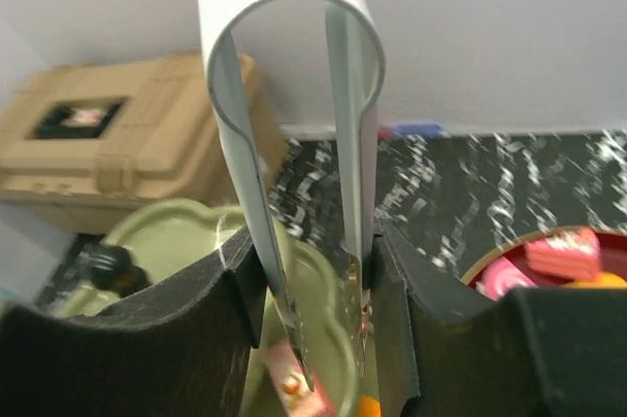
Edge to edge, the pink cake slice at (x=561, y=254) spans 47 mm.
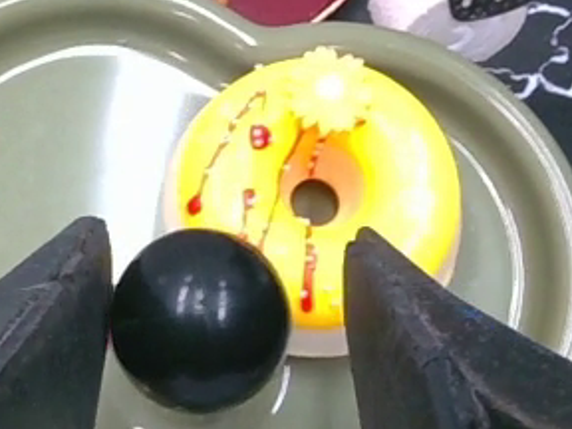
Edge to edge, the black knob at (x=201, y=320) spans 27 mm.
